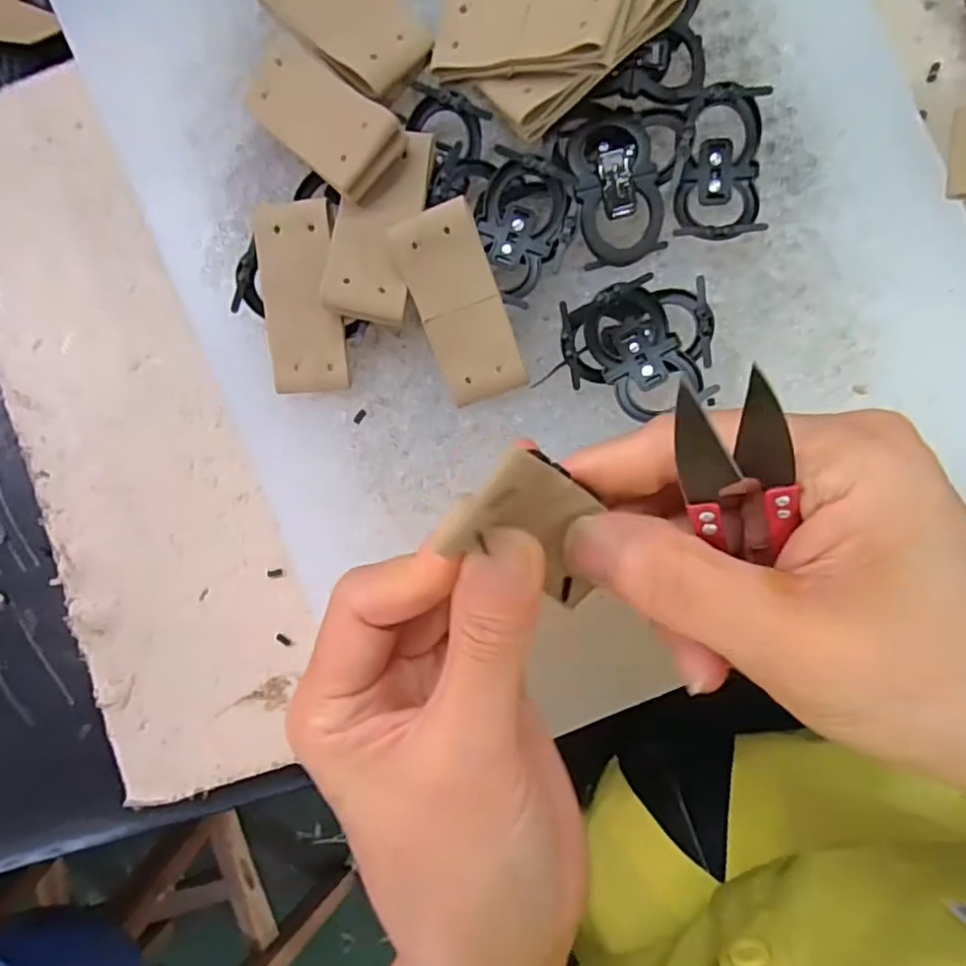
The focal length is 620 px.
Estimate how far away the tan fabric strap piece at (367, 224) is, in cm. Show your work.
Endpoints: (406, 132), (370, 322)
Actual size: about 6.2 cm
Size in pixels = sqrt((406 - 370)^2 + (322 - 132)^2) = 193 px
Distance = focal length * actual size / size in pixels = 620 * 6.2 / 193 = 19.9 cm
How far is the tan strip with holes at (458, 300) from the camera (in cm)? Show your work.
Endpoints: (423, 211), (489, 398)
Actual size: about 6.4 cm
Size in pixels = sqrt((489 - 423)^2 + (398 - 211)^2) = 198 px
Distance = focal length * actual size / size in pixels = 620 * 6.4 / 198 = 20.0 cm
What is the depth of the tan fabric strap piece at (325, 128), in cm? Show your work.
Endpoints: (261, 62), (385, 169)
Actual size: about 5.4 cm
Size in pixels = sqrt((385 - 261)^2 + (169 - 62)^2) = 164 px
Distance = focal length * actual size / size in pixels = 620 * 5.4 / 164 = 20.4 cm
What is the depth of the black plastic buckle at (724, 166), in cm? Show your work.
Endpoints: (724, 82), (717, 241)
Actual size: about 5.2 cm
Size in pixels = sqrt((724 - 717)^2 + (241 - 82)^2) = 159 px
Distance = focal length * actual size / size in pixels = 620 * 5.2 / 159 = 20.3 cm
